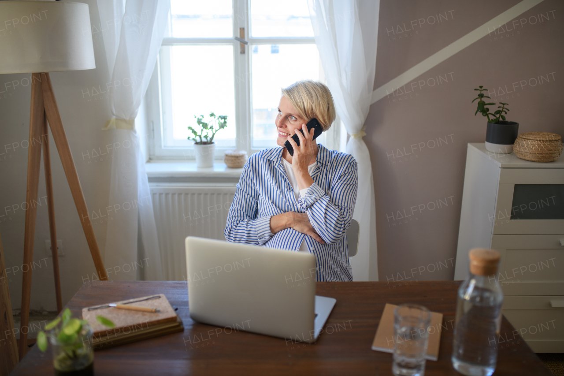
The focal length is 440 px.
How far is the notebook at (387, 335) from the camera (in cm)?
119.6
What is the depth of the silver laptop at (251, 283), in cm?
115.6
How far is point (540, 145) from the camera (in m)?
2.13
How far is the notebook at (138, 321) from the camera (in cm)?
121.6
